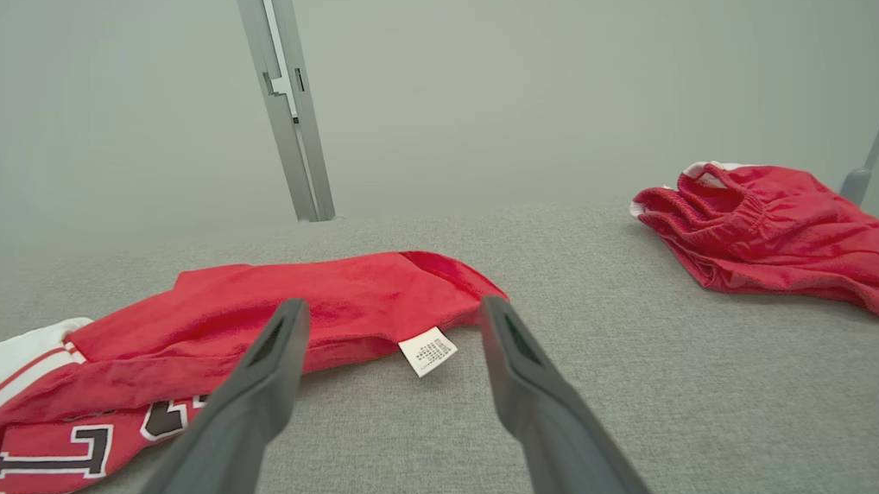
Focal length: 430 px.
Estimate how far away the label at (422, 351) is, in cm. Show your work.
Physical size ≈ 2.7 cm
Edge pixels: (408, 361), (446, 336)
Apparent size = √((446 − 408)² + (361 − 336)²) = 45 px
Distance = focal length × physical size ÷ apparent size = 430 × 2.7 ÷ 45 = 25.8 cm
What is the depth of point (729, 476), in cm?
18.4
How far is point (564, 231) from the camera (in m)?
0.384
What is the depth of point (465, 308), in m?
0.269
